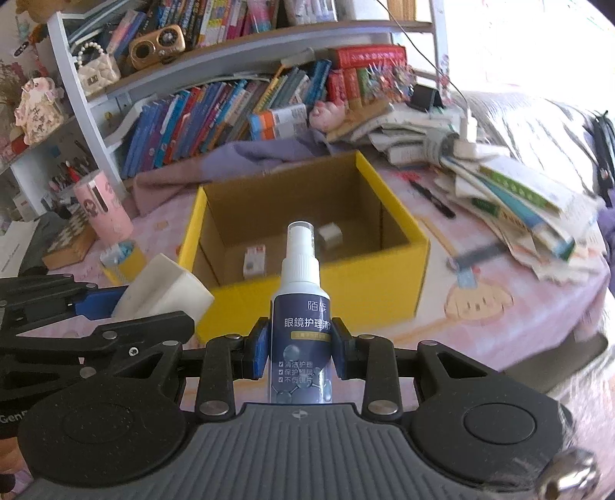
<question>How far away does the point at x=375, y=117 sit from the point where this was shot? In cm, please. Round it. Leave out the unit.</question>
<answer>59</answer>
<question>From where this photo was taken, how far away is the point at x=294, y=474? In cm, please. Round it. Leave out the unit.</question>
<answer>4</answer>
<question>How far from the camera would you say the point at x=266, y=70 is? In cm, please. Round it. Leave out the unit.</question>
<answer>68</answer>
